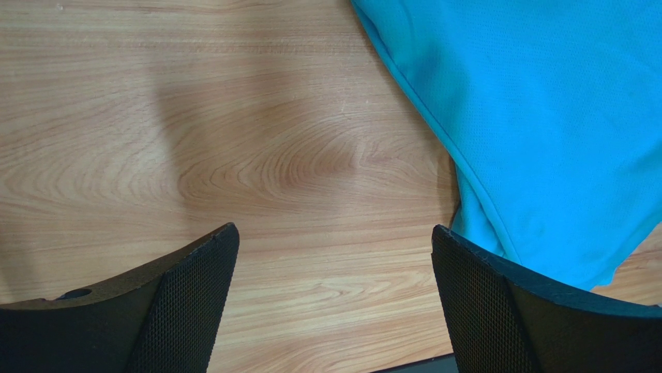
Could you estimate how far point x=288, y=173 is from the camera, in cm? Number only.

18.5

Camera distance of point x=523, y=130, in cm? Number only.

20.0

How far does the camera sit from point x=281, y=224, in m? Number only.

0.195

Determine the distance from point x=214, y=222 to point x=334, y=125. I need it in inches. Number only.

3.3

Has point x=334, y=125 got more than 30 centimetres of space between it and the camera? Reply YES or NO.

NO

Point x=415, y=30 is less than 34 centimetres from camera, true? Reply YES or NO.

YES

